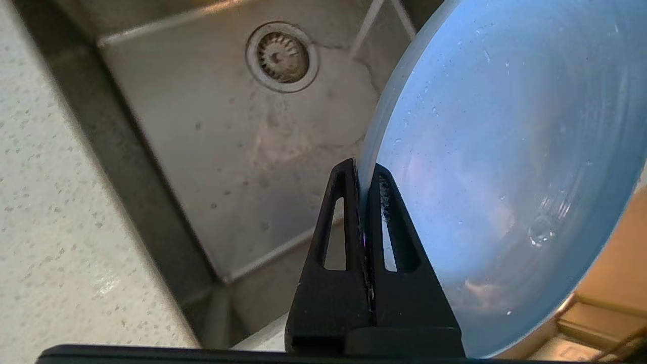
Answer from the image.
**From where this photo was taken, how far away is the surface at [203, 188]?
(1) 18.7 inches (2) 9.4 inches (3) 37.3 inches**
1

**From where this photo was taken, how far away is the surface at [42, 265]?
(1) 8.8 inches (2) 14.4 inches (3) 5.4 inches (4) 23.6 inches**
1

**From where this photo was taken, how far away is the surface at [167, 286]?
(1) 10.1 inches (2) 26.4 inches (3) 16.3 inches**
1

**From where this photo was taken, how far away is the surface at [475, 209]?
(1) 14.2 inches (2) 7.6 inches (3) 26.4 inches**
2

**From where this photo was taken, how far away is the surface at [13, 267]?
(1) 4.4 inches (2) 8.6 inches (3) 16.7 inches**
2

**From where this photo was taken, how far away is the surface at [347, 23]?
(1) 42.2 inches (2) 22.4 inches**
2

